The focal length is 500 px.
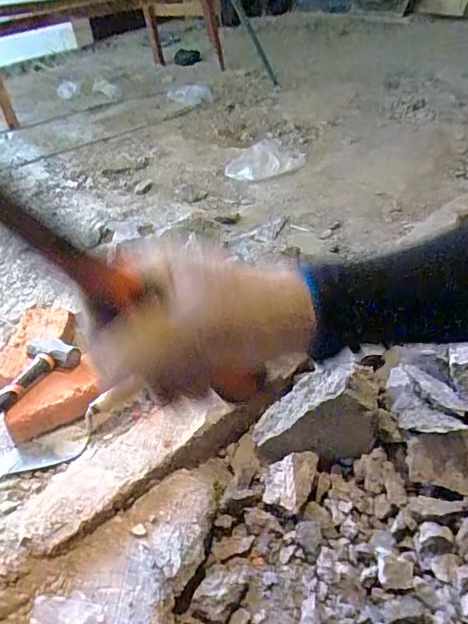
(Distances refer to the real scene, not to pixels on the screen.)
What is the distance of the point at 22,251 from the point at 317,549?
112.3 centimetres

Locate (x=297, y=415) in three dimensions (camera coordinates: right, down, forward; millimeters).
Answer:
(97, 158, 766)

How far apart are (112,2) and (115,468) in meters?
2.181

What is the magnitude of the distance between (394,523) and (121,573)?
378 mm

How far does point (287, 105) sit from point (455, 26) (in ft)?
2.701

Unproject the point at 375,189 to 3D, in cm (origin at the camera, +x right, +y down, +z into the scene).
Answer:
(41.9, -36.0, 147.5)

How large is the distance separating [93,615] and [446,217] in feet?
3.580

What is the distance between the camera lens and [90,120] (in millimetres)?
2431

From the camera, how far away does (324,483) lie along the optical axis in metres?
0.762

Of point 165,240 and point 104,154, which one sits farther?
point 104,154

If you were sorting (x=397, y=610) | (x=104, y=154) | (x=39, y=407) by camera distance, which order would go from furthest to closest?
(x=104, y=154) → (x=39, y=407) → (x=397, y=610)

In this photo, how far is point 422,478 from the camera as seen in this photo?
2.300 ft

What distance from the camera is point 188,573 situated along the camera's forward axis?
0.672m

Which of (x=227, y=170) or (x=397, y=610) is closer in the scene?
(x=397, y=610)

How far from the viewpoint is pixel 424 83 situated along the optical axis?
81.42 inches

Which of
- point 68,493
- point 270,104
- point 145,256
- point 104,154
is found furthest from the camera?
point 270,104

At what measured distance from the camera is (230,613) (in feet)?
2.140

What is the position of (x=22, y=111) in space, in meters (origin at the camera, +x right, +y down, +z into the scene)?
(-1.067, -1.013, 2.523)

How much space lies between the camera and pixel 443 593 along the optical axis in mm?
630

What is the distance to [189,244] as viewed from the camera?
1147 millimetres

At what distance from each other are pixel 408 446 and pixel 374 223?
0.775m

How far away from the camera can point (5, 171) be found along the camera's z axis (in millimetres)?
1916
